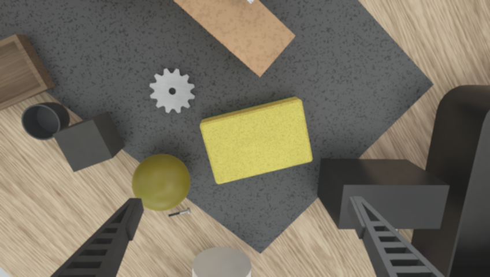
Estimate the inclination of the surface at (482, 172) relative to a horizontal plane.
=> 0°.
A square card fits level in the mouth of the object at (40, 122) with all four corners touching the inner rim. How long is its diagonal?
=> 32 mm.
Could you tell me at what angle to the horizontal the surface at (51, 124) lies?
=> 0°.
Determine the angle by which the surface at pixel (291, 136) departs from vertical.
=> 90°.
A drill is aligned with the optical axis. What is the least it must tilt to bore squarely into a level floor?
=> 16°.
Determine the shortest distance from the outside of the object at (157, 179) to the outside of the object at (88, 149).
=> 23 mm.
